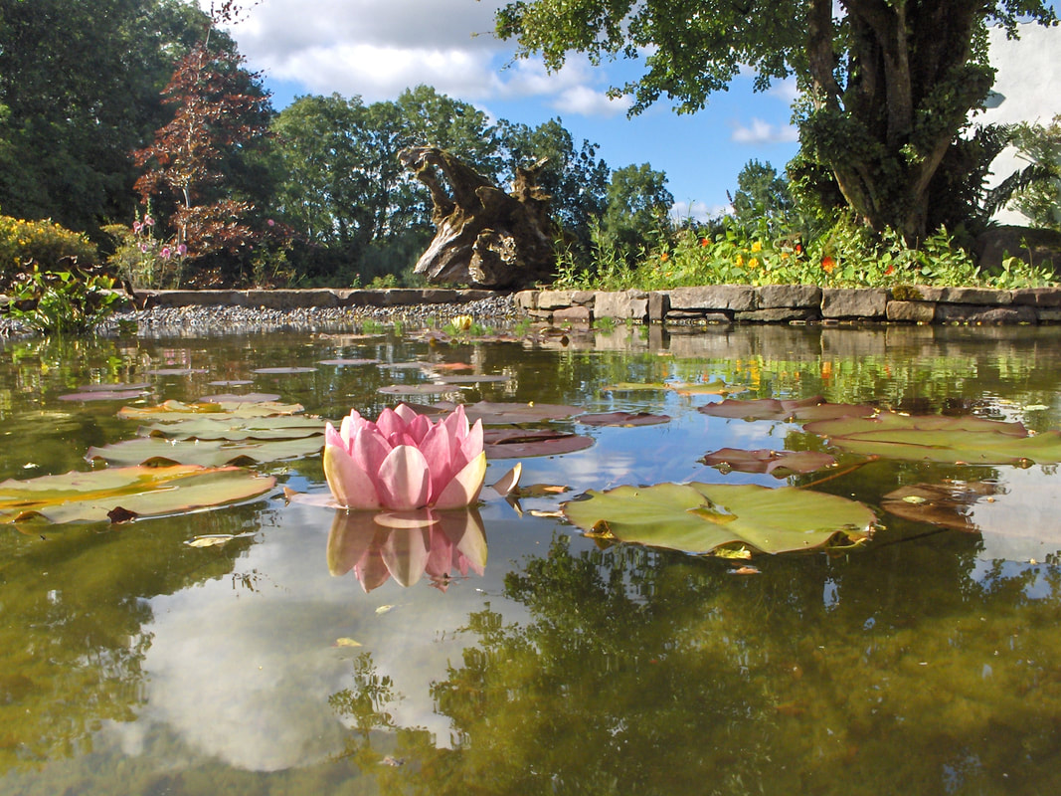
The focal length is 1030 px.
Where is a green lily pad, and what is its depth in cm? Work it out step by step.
Position in the image: (721, 517)
Opposite edges: (564, 512), (873, 521)
Span in pixels = sqrt((873 - 564)^2 + (521 - 512)^2) = 309 px
Physical span: about 21.4 cm
Depth = focal length * physical span / span in pixels = 1030 * 21.4 / 309 = 71.3 cm
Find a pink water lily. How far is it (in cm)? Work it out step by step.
Position in the image: (406, 461)
Opposite edges: (325, 461), (484, 461)
Span in pixels = 484 - 325 = 159 px
Physical span: about 11.7 cm
Depth = focal length * physical span / span in pixels = 1030 * 11.7 / 159 = 75.8 cm
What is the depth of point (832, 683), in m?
0.51
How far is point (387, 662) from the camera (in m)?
0.53
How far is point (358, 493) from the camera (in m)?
0.76
